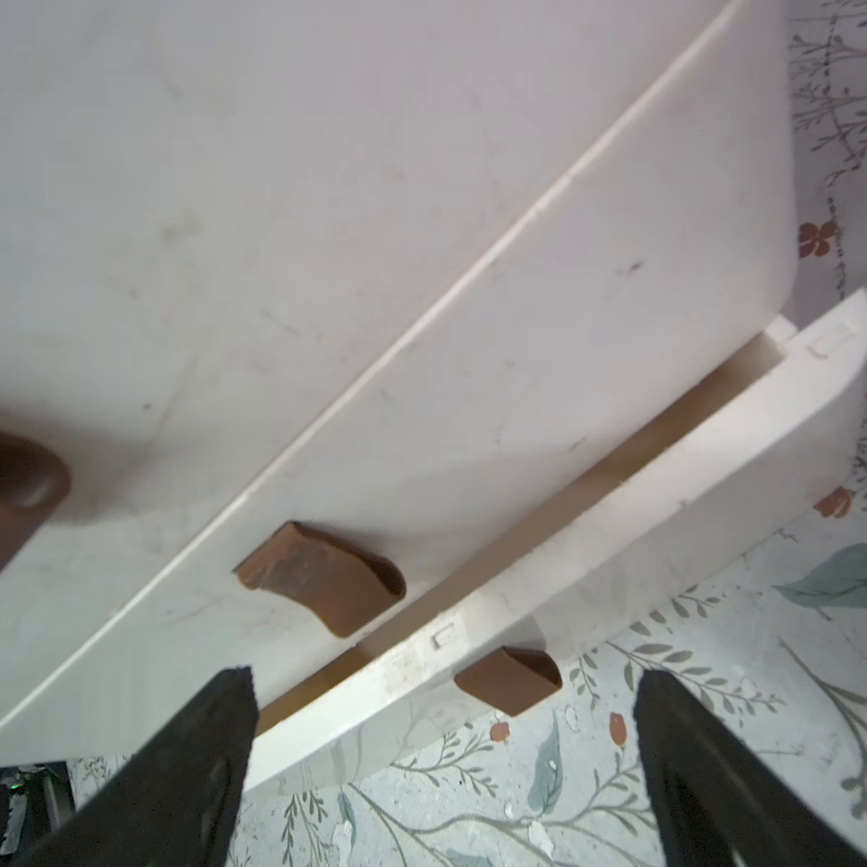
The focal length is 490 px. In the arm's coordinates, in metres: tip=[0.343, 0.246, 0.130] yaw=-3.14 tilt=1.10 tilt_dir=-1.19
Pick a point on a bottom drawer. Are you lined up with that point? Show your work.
Bottom drawer: at (621, 518)
Spot straight below the gripper: (629, 710)
Error right in the picture ≈ 0.029 m
Error up in the picture ≈ 0.040 m
Picture right, in the arm's axes = (cos(yaw), sin(yaw)) = (cos(-3.14), sin(-3.14)) = (-1.000, -0.002)
Picture up, in the arm's axes = (-sin(yaw), cos(yaw)) = (0.002, -1.000)
Move = error right × picture right + error up × picture up = 0.029 × (-1.000, -0.002) + 0.040 × (0.002, -1.000) = (-0.029, -0.040) m
Goal = tip + move = (0.343, 0.246) + (-0.029, -0.040) = (0.314, 0.206) m
Length of the move = √((-0.029)² + (-0.040)²) = 0.049 m
Lined up (within 0.02 m)? 0.049 ≥ 0.02, so no
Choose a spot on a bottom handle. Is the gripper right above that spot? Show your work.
Bottom handle: at (506, 680)
Spot straight below the gripper: (629, 710)
Error right in the picture ≈ -0.022 m
Error up in the picture ≈ 0.007 m
Picture right, in the arm's axes = (cos(yaw), sin(yaw)) = (cos(-3.14), sin(-3.14)) = (-1.000, -0.002)
Picture up, in the arm's axes = (-sin(yaw), cos(yaw)) = (0.002, -1.000)
Move = error right × picture right + error up × picture up = -0.022 × (-1.000, -0.002) + 0.007 × (0.002, -1.000) = (0.022, -0.007) m
Goal = tip + move = (0.343, 0.246) + (0.022, -0.007) = (0.365, 0.239) m
Length of the move = √(0.022² + (-0.007)²) = 0.023 m
Lined up (within 0.02 m)? 0.023 ≥ 0.02, so no
